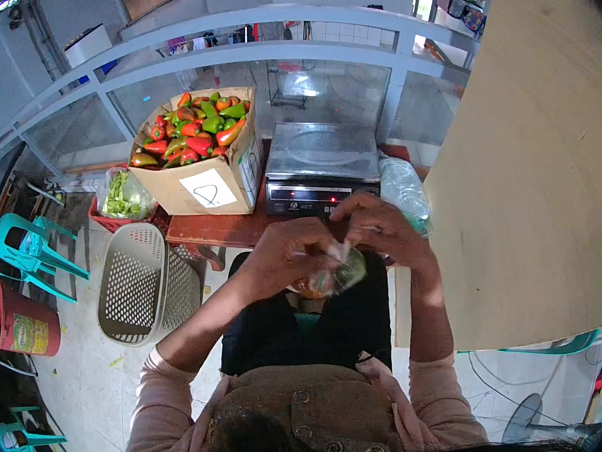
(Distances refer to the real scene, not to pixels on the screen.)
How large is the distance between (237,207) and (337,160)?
1.080 ft

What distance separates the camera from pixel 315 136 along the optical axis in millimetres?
742

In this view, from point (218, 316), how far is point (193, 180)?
0.398m

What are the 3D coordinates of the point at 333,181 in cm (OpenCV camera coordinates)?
(9.6, -12.8, 69.5)

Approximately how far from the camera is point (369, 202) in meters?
0.299

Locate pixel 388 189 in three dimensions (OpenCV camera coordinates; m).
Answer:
(0.280, -0.116, 0.731)

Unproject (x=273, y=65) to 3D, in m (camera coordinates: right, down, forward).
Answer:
(-0.378, -2.374, 2.991)

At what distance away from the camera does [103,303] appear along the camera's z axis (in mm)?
653

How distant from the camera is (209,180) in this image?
57.5 cm

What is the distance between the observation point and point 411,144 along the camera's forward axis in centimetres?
131.6

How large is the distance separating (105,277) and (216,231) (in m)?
0.520

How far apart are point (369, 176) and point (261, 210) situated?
349 millimetres

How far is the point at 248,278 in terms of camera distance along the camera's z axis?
25.8cm

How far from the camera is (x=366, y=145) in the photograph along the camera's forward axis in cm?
72.4

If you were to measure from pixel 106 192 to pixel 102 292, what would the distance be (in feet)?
1.983

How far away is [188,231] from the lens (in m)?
0.730

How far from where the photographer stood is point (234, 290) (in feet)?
0.865
